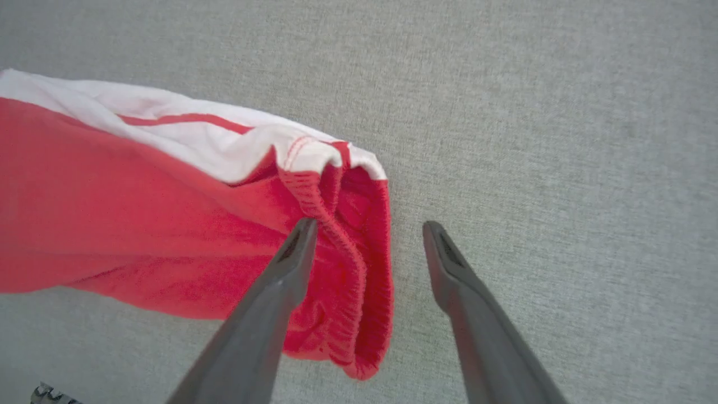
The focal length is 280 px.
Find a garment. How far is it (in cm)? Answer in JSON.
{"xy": [141, 224], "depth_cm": 14.6}
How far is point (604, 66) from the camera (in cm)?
14.0
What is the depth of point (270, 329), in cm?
6.6
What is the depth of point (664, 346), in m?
0.121
